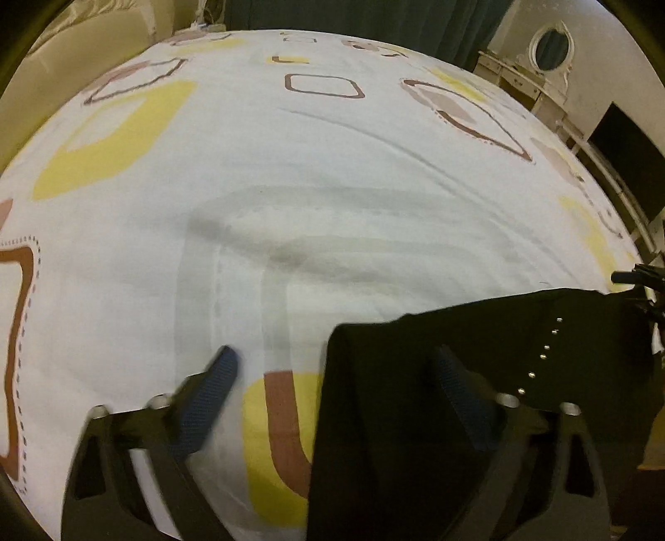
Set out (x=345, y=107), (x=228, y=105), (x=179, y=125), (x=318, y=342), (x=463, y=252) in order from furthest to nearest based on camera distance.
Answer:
(x=345, y=107), (x=228, y=105), (x=179, y=125), (x=463, y=252), (x=318, y=342)

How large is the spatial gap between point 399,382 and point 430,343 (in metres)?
0.03

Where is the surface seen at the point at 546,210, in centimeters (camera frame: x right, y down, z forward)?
(28.5, -9.0, 24.5)

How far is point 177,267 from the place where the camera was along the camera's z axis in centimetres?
12.1

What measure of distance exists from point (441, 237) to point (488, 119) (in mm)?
457

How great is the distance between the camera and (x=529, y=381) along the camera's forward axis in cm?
11.1

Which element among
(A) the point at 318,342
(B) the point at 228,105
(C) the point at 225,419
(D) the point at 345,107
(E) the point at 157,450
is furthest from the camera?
(D) the point at 345,107

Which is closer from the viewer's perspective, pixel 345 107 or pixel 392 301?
pixel 392 301

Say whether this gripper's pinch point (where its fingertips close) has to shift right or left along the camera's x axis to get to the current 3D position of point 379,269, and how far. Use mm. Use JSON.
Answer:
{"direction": "right", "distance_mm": 26}

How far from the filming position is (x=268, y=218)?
14.8cm

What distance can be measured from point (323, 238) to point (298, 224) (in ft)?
0.06

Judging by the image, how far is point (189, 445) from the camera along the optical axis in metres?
0.06

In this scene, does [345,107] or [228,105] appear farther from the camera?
[345,107]

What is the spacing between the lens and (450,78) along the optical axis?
1.900 ft

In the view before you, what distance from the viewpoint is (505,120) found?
458 mm

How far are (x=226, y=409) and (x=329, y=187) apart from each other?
0.494ft

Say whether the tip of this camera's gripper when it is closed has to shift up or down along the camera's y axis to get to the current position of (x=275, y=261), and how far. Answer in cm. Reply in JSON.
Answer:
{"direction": "up", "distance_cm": 4.3}

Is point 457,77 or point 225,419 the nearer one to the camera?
point 225,419

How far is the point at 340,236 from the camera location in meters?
0.15

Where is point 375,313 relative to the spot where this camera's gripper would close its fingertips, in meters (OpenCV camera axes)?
(0.021, -0.016, 0.000)

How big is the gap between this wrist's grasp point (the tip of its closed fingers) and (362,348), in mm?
21

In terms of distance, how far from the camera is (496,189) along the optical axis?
226mm

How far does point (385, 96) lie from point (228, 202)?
0.997ft

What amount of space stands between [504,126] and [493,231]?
0.46 meters

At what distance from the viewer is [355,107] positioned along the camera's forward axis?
0.26 m

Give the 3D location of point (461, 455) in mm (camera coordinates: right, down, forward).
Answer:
(57, 79, 83)

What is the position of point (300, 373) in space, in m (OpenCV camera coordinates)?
(-0.016, 0.043, 0.110)
